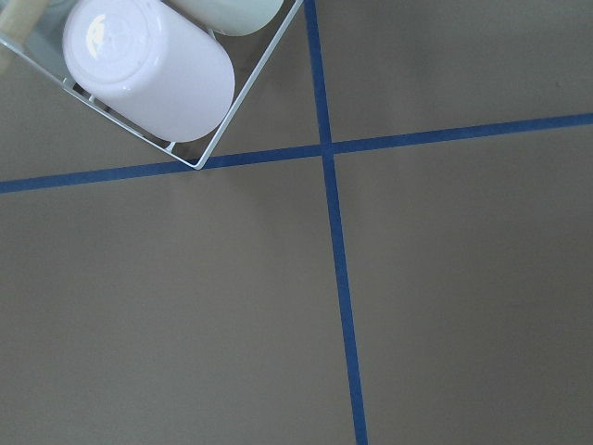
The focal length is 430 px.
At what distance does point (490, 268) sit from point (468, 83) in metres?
0.160

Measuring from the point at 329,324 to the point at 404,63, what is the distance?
23.4 cm

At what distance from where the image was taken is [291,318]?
36.9cm

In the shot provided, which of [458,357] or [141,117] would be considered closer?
[141,117]

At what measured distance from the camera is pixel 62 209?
0.371m

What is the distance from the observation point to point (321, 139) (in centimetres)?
37.2

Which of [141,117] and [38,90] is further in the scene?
[38,90]

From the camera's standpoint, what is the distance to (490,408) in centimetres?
36.7

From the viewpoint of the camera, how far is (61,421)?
1.206 feet

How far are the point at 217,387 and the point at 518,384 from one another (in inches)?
10.12

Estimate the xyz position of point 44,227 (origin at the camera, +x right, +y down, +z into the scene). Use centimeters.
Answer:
(-21.7, 0.2, 37.0)

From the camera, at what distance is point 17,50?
7.88 inches

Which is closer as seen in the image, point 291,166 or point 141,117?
point 141,117

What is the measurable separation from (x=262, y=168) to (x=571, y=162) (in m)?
0.266

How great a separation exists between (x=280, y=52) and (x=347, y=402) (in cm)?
30.6

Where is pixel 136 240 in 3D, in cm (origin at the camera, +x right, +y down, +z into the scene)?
(-13.8, 1.3, 37.0)

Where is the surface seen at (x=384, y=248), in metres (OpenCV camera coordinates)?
(0.075, 0.020, 0.370)

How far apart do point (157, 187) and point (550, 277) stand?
0.347 meters

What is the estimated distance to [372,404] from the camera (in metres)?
0.367

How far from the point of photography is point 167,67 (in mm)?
214

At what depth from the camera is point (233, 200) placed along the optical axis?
0.371 m
